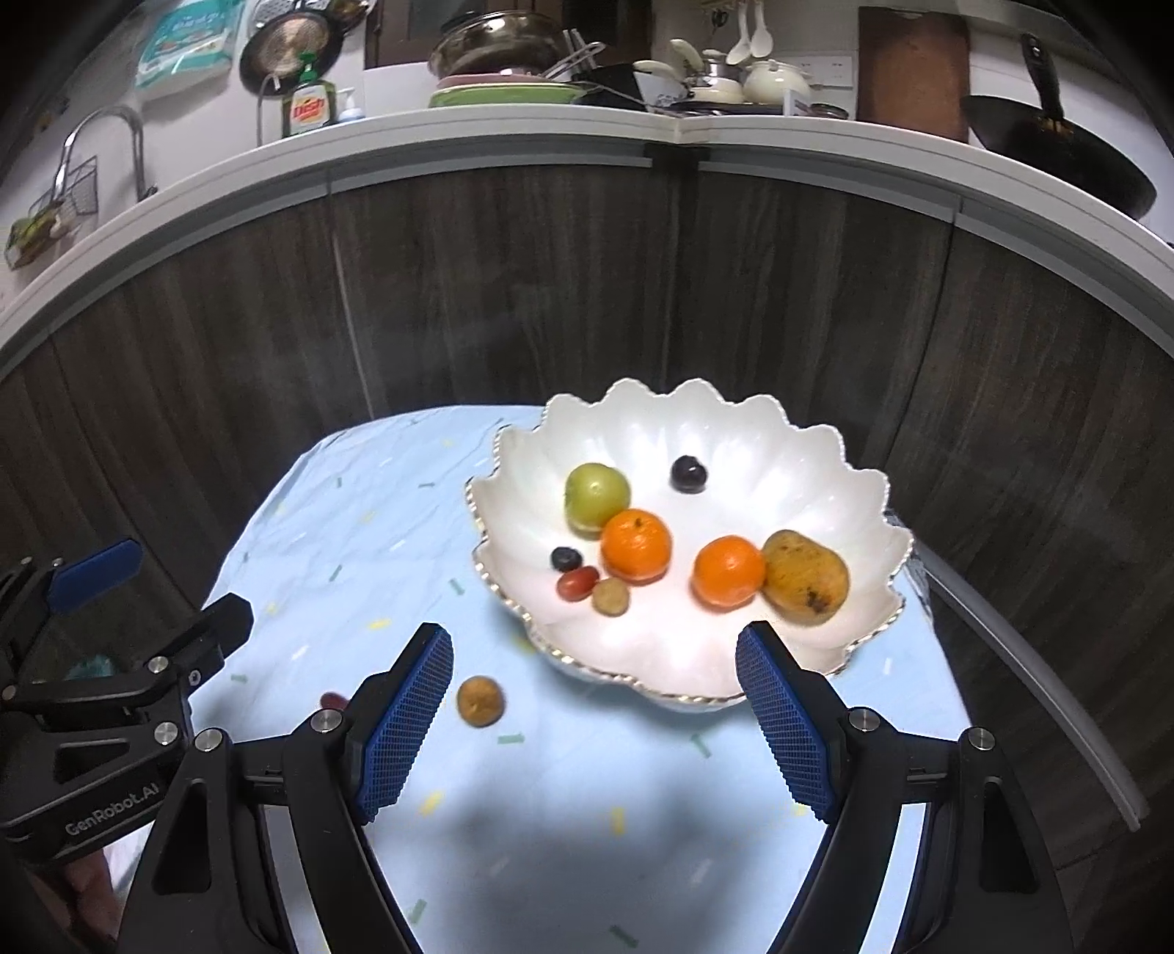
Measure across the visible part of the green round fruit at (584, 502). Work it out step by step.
Real size ≈ 4.8 cm
Opposite edges: (566, 519), (619, 472)
Size in the image = √((619 - 566)² + (519 - 472)²) = 71 px
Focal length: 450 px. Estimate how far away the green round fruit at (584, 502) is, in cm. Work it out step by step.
Distance from the camera = focal length · real size / size in the image = 450 · 4.8 / 71 = 30.4 cm
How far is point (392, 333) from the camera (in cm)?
45.9
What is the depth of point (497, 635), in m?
0.27
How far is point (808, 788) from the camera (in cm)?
6.7
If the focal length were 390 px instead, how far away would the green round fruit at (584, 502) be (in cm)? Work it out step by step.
Distance from the camera = focal length · real size / size in the image = 390 · 4.8 / 71 = 26.4 cm
